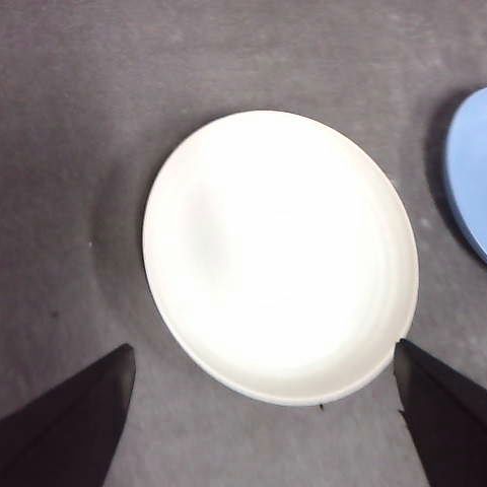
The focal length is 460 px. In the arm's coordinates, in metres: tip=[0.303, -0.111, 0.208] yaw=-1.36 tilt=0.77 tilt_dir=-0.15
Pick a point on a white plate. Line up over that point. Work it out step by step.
White plate: at (280, 251)
Where the gripper would land: (174, 389)
Gap right in the image ≈ 0.069 m
Gap up in the image ≈ 0.096 m
Image right, in the arm's axes = (cos(yaw), sin(yaw)) = (cos(-1.36), sin(-1.36)) = (0.209, -0.978)
Image up, in the arm's axes = (-sin(yaw), cos(yaw)) = (0.978, 0.209)
Move = gap right × image right + gap up × image up = 0.069 × (0.209, -0.978) + 0.096 × (0.978, 0.209) = (0.108, -0.047) m
New position = tip + move = (0.303, -0.111) + (0.108, -0.047) = (0.411, -0.158) m
Distance to move = √(0.108² + (-0.047)²) = 0.118 m
Lined up already (within 0.02 m)? 0.118 ≥ 0.02, so no
